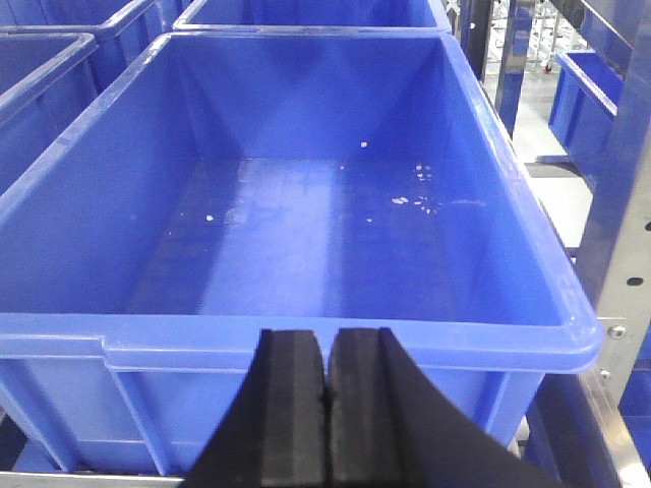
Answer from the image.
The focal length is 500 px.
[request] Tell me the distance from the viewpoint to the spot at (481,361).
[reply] 234 millimeters
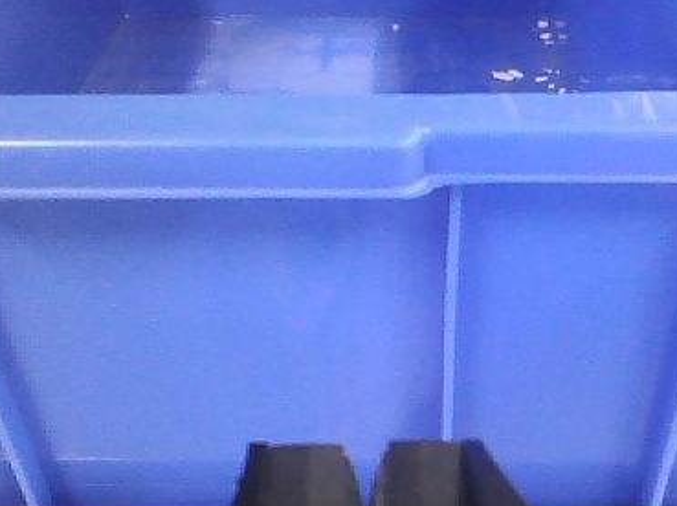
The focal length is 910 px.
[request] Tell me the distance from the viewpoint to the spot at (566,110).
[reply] 201 millimeters
